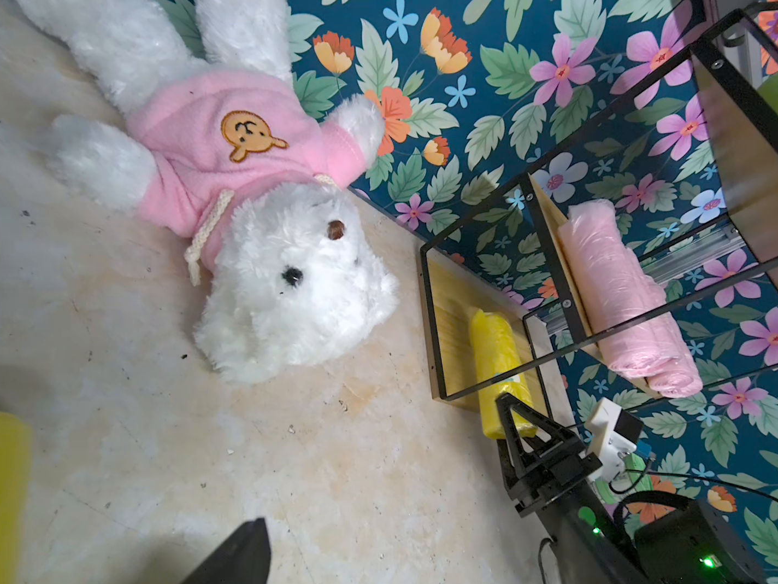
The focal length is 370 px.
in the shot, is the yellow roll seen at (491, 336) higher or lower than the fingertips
Higher
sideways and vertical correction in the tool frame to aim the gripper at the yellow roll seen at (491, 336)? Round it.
Right 8 centimeters / down 12 centimeters
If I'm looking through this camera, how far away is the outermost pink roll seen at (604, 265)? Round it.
Approx. 34 centimeters
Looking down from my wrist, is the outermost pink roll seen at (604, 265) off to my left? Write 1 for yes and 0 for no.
0
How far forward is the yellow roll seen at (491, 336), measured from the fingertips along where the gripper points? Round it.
Approx. 33 centimeters
